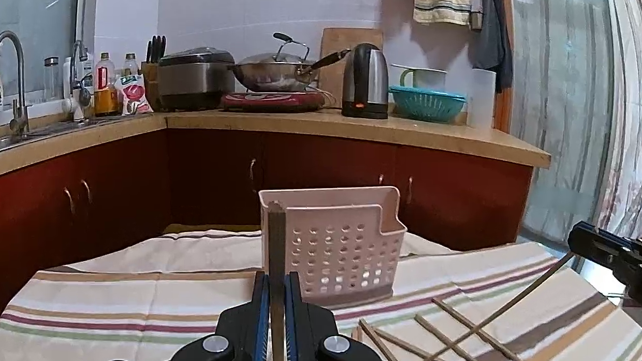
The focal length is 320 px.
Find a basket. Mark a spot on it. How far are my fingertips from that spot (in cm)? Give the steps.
Where the fingertips would meet: at (277, 287), depth ≈ 13.1 cm
Basket: at (332, 247), depth ≈ 36.8 cm
Ahead = object depth - fingertip depth = 36.8 - 13.1 = 23.7 cm
Right of the fingertips ≈ 6.3 cm
Down from the fingertips ≈ 1.6 cm
Total distance = √(ahead² + right² + down²) = √(23.7² + 6.3² + 1.6²) = 24.6 cm
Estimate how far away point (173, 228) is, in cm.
67.9
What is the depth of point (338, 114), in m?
0.99
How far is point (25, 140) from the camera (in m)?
0.66
